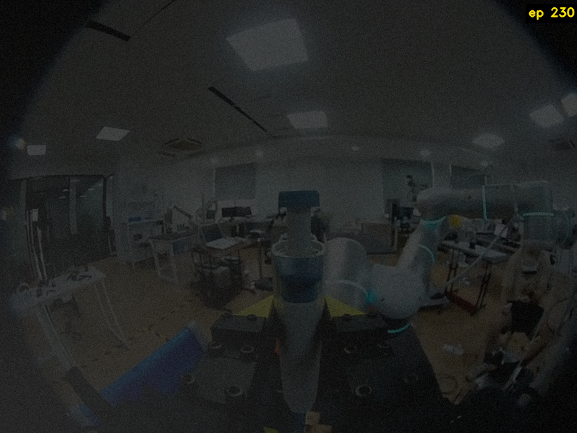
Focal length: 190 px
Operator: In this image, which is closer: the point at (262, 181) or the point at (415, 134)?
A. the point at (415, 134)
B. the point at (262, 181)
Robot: A.
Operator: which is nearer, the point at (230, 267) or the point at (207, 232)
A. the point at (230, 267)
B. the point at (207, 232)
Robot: B.
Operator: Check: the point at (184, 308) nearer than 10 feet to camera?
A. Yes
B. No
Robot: A.
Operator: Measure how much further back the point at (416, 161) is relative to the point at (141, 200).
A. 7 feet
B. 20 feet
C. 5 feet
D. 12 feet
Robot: C.
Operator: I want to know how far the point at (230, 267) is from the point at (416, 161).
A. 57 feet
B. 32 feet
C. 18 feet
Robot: C.
